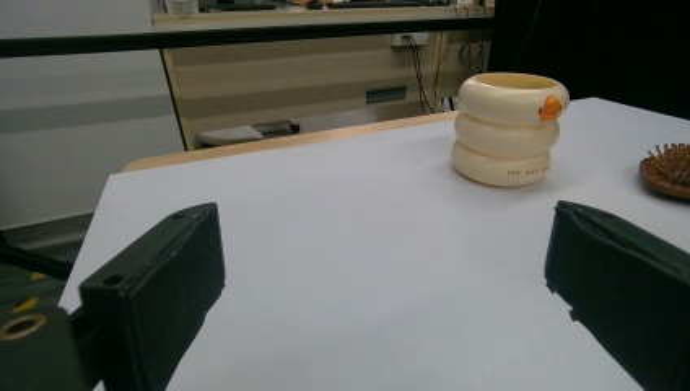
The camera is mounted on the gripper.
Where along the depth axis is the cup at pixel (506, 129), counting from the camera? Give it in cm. 33.4 centimeters
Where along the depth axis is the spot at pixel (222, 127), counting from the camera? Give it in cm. 145.9 centimeters
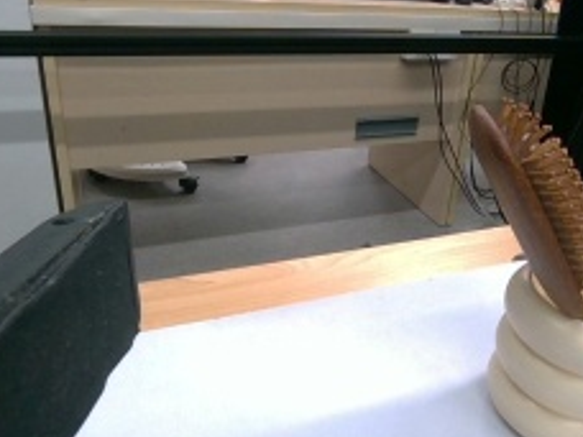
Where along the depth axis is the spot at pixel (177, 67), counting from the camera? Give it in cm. 138.2 centimeters
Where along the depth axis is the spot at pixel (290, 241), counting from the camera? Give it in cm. 176.1 centimeters
